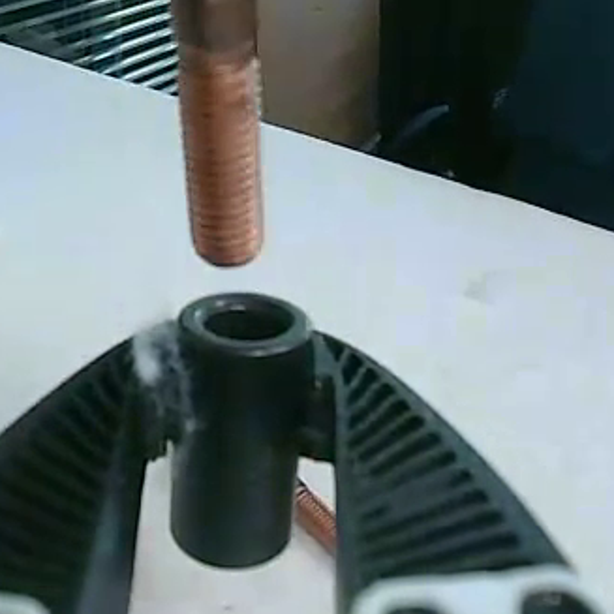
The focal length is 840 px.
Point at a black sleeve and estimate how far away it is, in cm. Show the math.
Pixel: (243, 423)
Edge pixels: (240, 568), (247, 294)
Size in the image = sqrt((247 - 240)**2 + (568 - 294)**2) = 274 px
Real size ~ 4.0 cm
Depth = focal length * real size / size in the image = 840 * 4.0 / 274 = 12.3 cm
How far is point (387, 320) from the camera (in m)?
0.37
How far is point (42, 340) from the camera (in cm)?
34.4
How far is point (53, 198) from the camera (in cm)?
45.0
